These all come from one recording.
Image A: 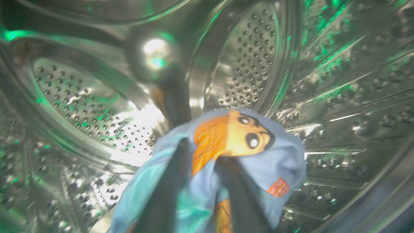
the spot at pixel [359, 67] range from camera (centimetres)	19
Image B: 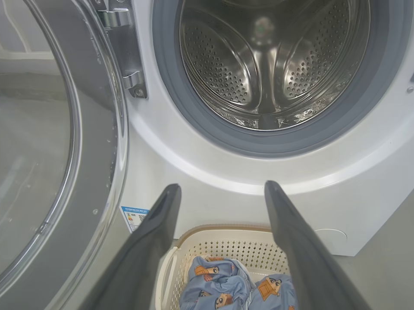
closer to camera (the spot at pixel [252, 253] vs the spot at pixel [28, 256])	spot at pixel [28, 256]
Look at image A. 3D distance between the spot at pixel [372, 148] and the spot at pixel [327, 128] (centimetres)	6
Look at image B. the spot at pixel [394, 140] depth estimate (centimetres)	30
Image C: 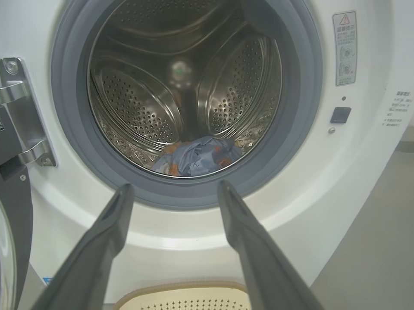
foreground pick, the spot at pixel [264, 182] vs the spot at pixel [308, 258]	spot at pixel [264, 182]
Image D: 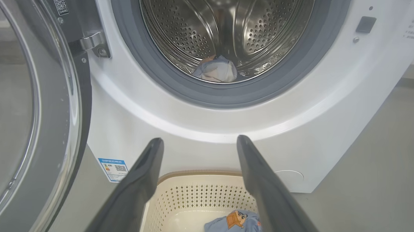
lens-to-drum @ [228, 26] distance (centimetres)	57
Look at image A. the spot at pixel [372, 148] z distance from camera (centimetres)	16
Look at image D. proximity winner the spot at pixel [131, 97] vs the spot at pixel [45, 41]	spot at pixel [45, 41]
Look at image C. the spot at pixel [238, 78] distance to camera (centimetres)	58
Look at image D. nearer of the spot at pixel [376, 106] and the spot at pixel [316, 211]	spot at pixel [376, 106]
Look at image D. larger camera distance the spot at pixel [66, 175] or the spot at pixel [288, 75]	spot at pixel [288, 75]
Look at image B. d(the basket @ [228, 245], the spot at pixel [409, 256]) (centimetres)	48
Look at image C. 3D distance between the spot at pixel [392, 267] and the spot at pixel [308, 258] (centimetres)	37
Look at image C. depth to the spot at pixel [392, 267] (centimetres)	62
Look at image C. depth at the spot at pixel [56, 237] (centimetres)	32
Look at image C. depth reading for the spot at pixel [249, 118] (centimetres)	64
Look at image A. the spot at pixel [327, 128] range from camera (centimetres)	22
